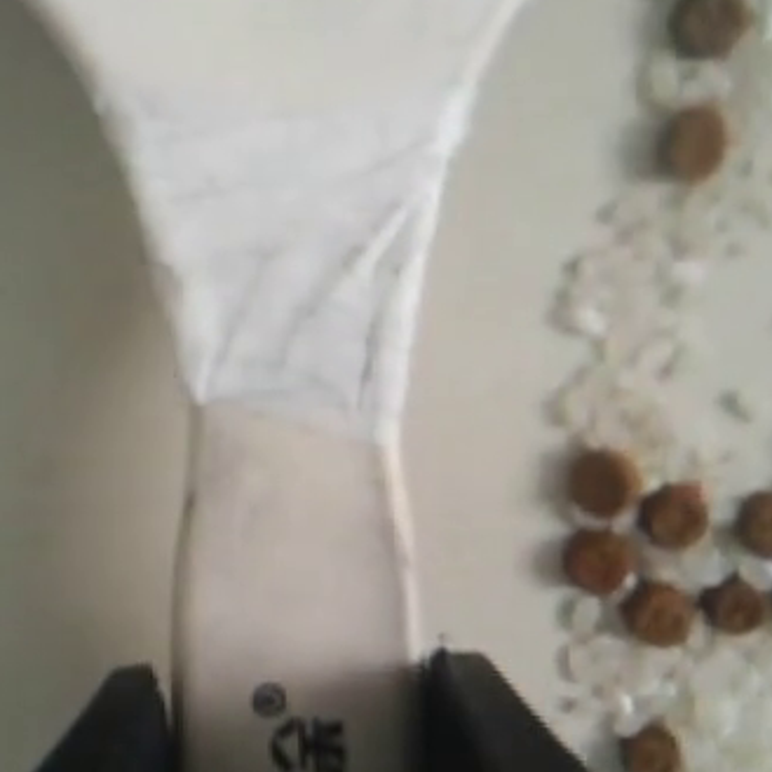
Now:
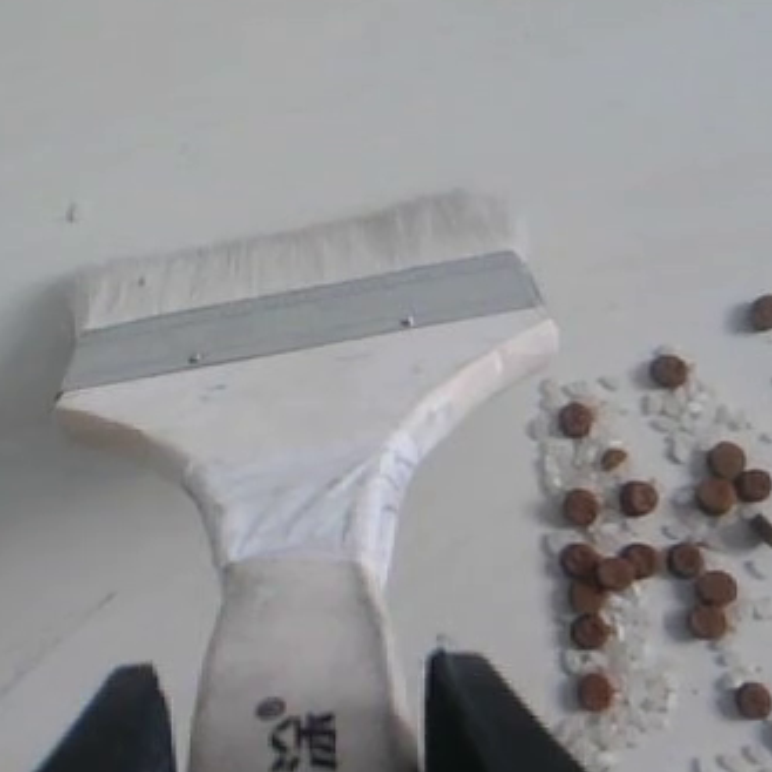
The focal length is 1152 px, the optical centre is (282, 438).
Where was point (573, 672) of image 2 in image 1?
[655, 110]
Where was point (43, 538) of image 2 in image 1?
out of view
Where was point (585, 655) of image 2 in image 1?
[685, 79]
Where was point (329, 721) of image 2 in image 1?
moved
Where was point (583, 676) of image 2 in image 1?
[673, 120]
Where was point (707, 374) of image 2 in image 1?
out of view
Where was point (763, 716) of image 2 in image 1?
out of view
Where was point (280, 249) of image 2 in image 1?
out of view
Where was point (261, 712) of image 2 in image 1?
moved
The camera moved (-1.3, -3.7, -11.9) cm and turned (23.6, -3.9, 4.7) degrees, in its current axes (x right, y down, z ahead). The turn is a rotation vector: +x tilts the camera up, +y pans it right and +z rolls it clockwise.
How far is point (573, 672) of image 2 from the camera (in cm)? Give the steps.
Match in image 1: (655, 110)
Lens distortion: small
Corrected for the turn = (655, 110) rotated by (-23.6, 3.9, -4.7) degrees = (721, 559)
Disparity in x = 721 - 573 = 148 px
Pixels from centre = 721 - 282 = 439 px
Depth = (focal length * move right - pixels from centre * move ahead) / disparity = (1152 * (-1.3) - 439 * (-11.9)) / 148 = (-1497.6 - (-5224.1)) / 148 = 3726.5 / 148 = 25.2 cm
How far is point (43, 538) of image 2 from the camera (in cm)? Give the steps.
Match in image 1: out of view, so can't triangulate
Estimated depth: about 27.2 cm
